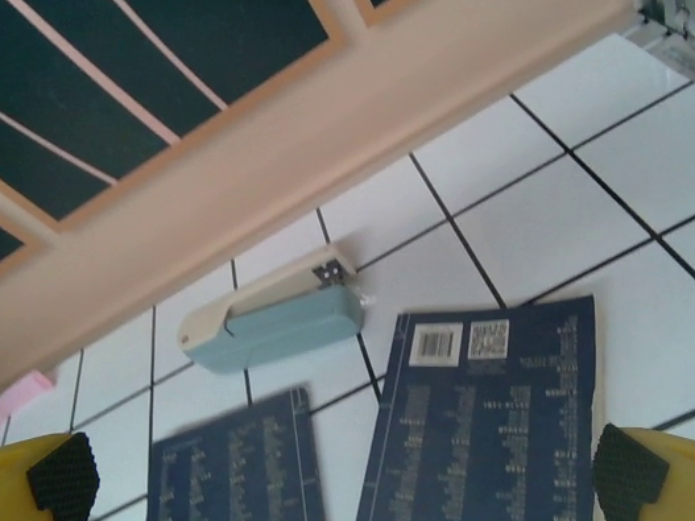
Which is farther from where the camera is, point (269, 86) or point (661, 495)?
point (269, 86)

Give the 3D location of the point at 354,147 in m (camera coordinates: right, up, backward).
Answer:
(0.006, 0.109, -0.502)

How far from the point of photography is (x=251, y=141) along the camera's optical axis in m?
0.475

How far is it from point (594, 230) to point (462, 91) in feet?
0.672

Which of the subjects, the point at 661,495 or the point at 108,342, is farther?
the point at 108,342

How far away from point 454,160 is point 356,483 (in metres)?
0.270

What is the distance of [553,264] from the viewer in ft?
1.132

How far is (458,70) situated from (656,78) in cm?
15.7

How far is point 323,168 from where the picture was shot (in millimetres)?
509

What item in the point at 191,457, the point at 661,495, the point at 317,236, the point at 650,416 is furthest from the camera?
the point at 317,236

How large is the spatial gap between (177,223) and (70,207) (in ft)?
0.321

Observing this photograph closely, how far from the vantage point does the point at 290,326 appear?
0.380 m

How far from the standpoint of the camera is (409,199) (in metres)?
0.444

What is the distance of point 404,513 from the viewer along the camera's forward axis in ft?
0.947

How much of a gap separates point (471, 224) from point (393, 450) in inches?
6.95

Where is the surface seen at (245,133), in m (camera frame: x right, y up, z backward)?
(-0.092, 0.114, -0.470)

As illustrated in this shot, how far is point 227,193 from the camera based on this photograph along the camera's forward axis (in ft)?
1.654

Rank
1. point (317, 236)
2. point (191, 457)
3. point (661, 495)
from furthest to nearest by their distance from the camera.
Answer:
point (317, 236) → point (191, 457) → point (661, 495)

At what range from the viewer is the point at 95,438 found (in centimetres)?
45.7

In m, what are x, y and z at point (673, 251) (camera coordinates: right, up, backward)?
(0.194, 0.005, -0.313)

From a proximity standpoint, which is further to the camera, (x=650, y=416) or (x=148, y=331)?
(x=148, y=331)

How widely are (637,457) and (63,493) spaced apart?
9.2 centimetres

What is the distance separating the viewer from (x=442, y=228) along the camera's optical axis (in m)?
0.407
